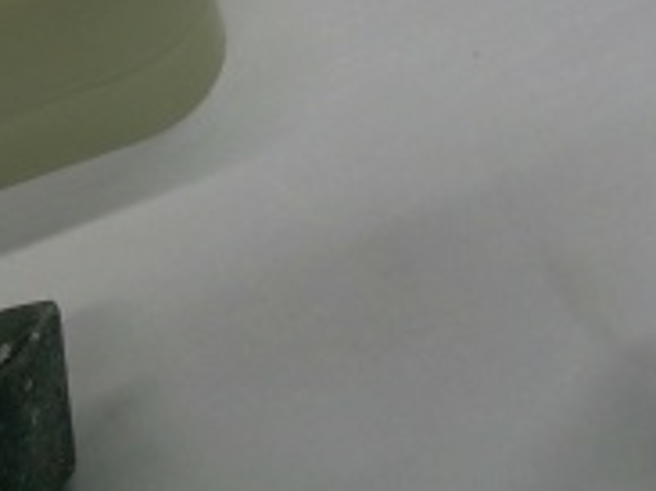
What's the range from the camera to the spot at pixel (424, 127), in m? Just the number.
0.125
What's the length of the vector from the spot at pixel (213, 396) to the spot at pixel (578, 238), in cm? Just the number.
5.8
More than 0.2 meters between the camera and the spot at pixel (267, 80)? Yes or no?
No.
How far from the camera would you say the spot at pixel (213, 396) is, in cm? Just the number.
10.2
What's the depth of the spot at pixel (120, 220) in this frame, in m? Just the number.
0.116
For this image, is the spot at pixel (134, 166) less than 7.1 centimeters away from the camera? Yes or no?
No.
